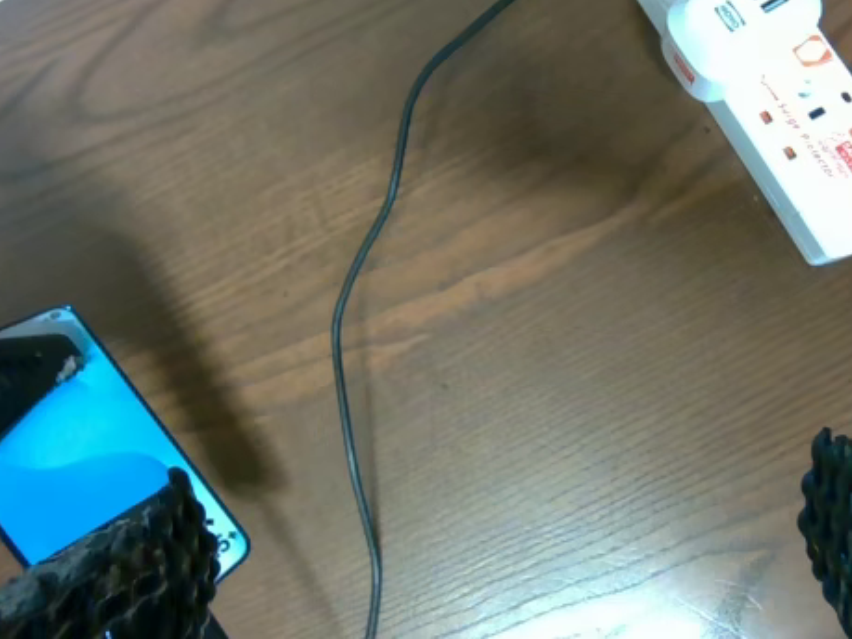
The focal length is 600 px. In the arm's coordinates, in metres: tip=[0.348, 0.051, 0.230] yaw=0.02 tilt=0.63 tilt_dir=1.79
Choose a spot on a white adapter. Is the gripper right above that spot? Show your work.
White adapter: pixel (754, 60)
Spot straight below the gripper: (548, 446)
Offset right in the picture: about 0.103 m
Offset up in the picture: about 0.184 m
Picture right, in the arm's axes = (cos(yaw), sin(yaw)) = (cos(0.02), sin(0.02)) = (1.000, 0.020)
Picture up, in the arm's axes = (-sin(yaw), cos(yaw)) = (-0.020, 1.000)
Move = offset right * picture right + offset up * picture up = 0.103 * (1.000, 0.020) + 0.184 * (-0.020, 1.000) = (0.099, 0.186) m
Goal = tip + move = (0.348, 0.051) + (0.099, 0.186) = (0.447, 0.237) m
Length of the move = sqrt(0.099^2 + 0.186^2) = 0.211 m
Lined up (within 0.02 m)? 0.211 >= 0.02, so no
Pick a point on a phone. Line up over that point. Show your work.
Phone: pixel (80, 461)
Spot straight below the gripper: (548, 446)
Offset right in the picture: about -0.207 m
Offset up in the picture: about -0.007 m
Picture right, in the arm's axes = (cos(yaw), sin(yaw)) = (cos(0.02), sin(0.02)) = (1.000, 0.020)
Picture up, in the arm's axes = (-sin(yaw), cos(yaw)) = (-0.020, 1.000)
Move = offset right * picture right + offset up * picture up = -0.207 * (1.000, 0.020) + (-0.007) * (-0.020, 1.000) = (-0.207, -0.011) m
Goal = tip + move = (0.348, 0.051) + (-0.207, -0.011) = (0.141, 0.040) m
Length of the move = sqrt((-0.207)^2 + (-0.011)^2) = 0.207 m
Lined up to begin with (within 0.02 m)? 0.207 >= 0.02, so no
